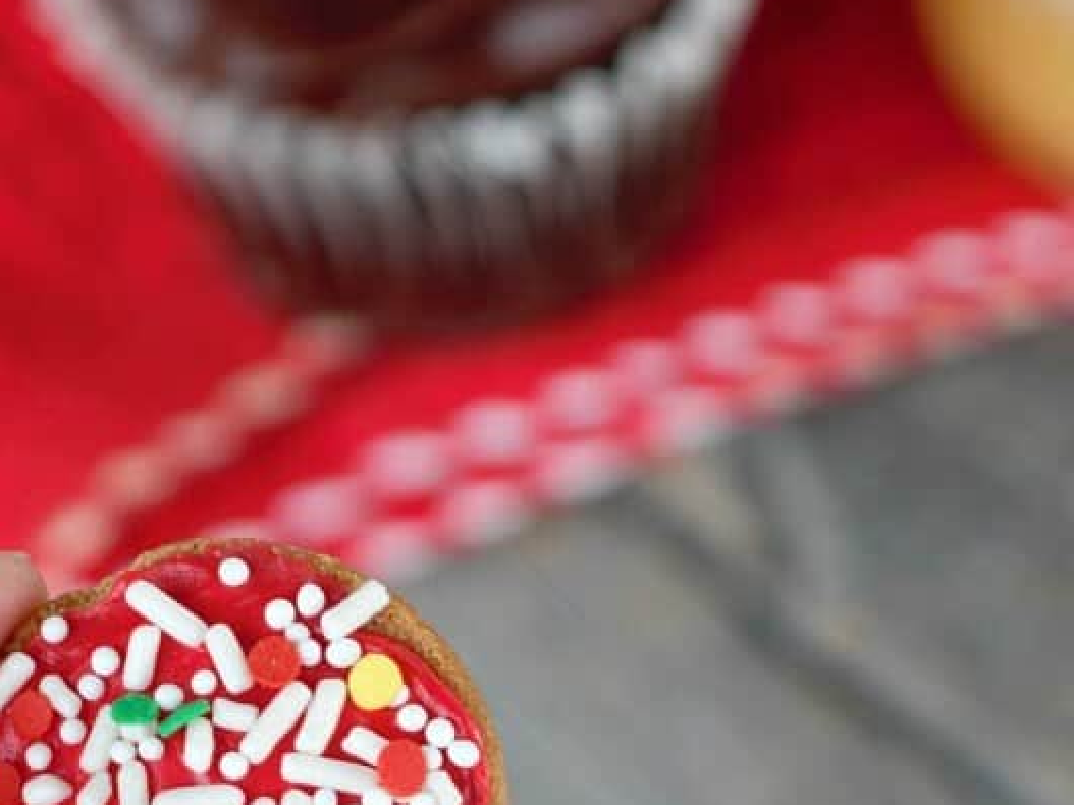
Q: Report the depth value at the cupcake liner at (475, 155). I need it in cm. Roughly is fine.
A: 33 cm
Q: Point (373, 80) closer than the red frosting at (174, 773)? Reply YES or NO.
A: NO
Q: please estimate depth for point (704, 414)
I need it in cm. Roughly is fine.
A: 36 cm
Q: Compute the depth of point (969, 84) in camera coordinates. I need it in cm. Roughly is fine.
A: 36 cm
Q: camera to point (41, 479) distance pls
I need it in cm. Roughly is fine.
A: 36 cm
